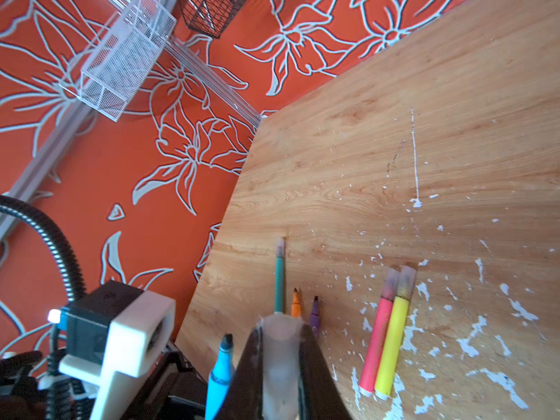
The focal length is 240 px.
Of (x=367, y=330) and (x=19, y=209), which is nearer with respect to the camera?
(x=19, y=209)

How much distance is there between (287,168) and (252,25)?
1.159 ft

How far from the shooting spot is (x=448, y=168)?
30.4cm

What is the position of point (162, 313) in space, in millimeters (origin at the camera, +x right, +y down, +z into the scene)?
(-69, 56, 140)

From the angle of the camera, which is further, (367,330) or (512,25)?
(512,25)

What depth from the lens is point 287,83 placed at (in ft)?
2.32

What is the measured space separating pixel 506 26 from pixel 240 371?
1.666 feet

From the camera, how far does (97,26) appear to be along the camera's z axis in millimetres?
593

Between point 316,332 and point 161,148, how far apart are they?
2.021 feet

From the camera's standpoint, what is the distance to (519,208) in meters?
0.24

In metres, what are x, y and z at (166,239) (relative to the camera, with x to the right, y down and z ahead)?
(-0.323, 0.077, 0.674)

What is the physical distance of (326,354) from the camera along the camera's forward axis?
1.056 feet

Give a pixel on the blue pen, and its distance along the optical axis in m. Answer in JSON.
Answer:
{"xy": [220, 365], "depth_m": 0.133}

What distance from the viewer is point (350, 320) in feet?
1.04

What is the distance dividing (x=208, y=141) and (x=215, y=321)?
51.1 centimetres

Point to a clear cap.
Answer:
[281,358]

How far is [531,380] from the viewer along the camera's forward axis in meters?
0.19

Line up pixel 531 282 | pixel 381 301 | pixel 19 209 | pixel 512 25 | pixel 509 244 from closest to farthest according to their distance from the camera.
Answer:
pixel 19 209 → pixel 531 282 → pixel 509 244 → pixel 381 301 → pixel 512 25

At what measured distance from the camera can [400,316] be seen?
0.27 meters
